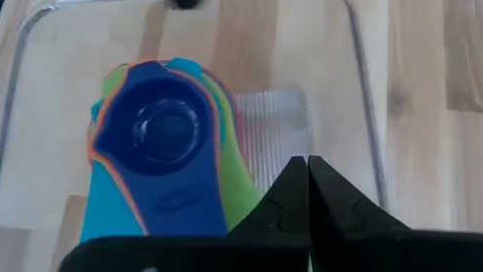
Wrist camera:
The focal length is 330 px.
**Question:** what sideways move puts the gripper in line with the dark blue cup seen at column 160, row 130 (centimetres)?
**Answer:** 6.8 left

**Question:** 2.4 cm forward along the gripper axis — would that still leave it short of the dark blue cup seen at column 160, row 130?
**Answer:** Yes.

